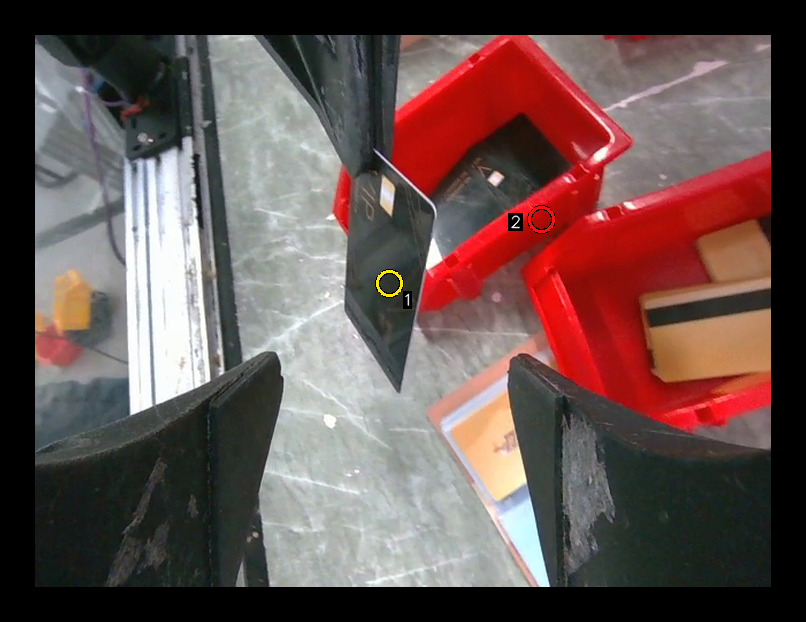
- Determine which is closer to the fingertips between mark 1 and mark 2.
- mark 1
